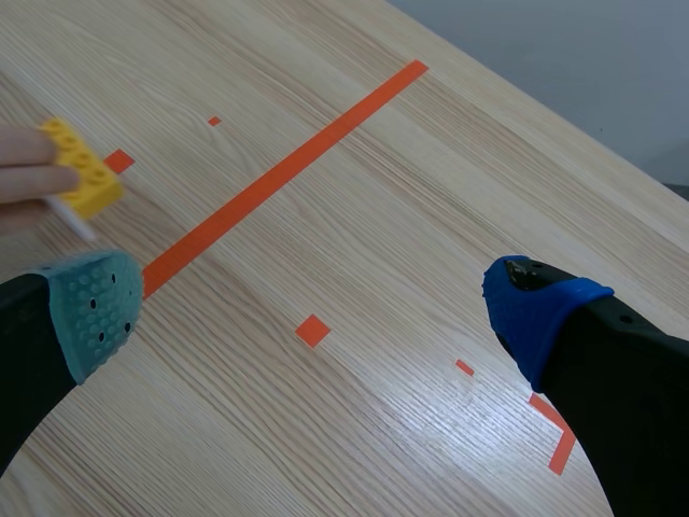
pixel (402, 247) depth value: 36.8 centimetres
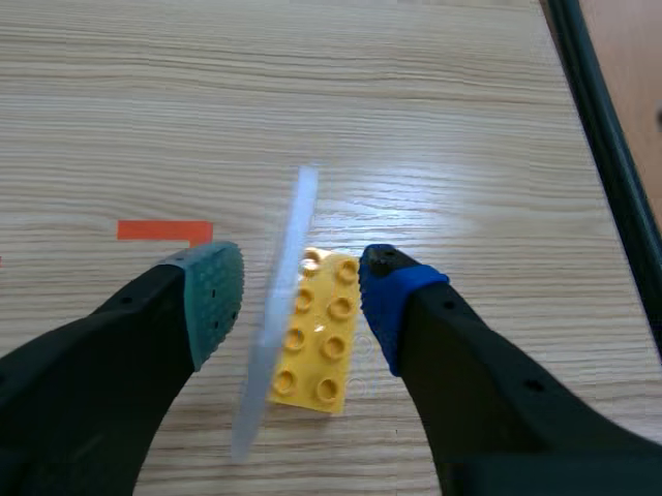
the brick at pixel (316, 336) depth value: 16.6 centimetres
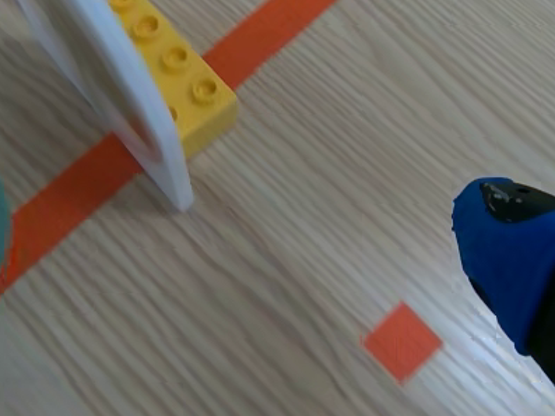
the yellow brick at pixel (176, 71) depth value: 18.1 centimetres
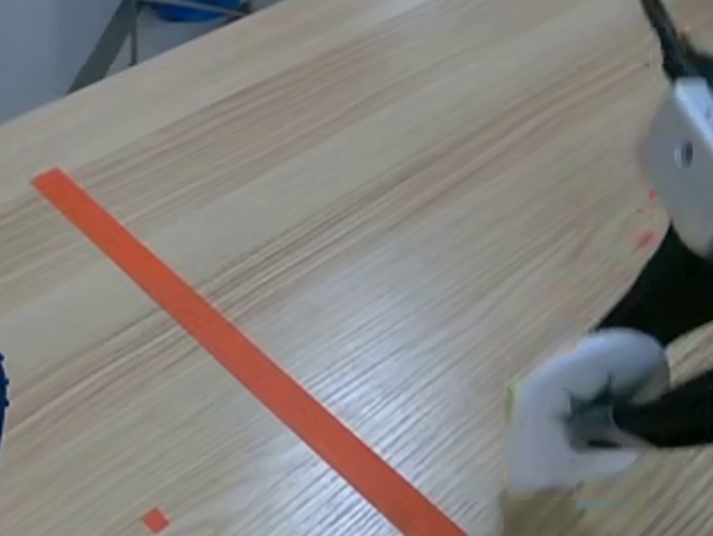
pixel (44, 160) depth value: 54.2 centimetres
